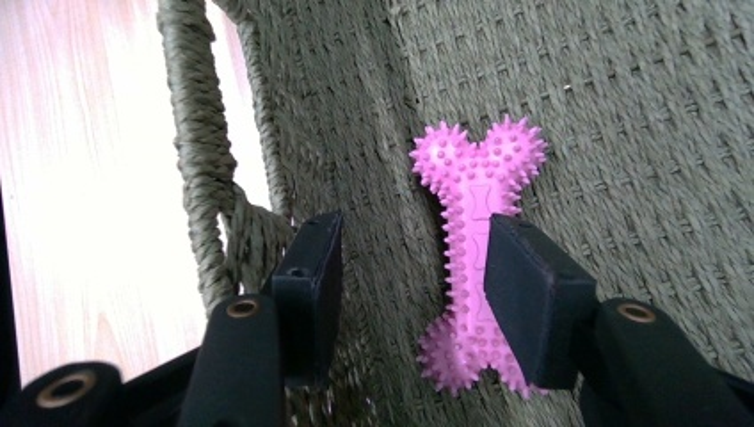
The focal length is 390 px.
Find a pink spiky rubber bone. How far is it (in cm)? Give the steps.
Position in the image: (475, 173)
Endpoints: (467, 386), (478, 142)
Apparent size = sqrt((478 - 467)**2 + (386 - 142)**2) = 244 px
Actual size ~ 10.2 cm
Depth = focal length * actual size / apparent size = 390 * 10.2 / 244 = 16.3 cm
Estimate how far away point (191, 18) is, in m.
0.105
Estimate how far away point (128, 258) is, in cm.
24.2
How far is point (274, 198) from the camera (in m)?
0.137
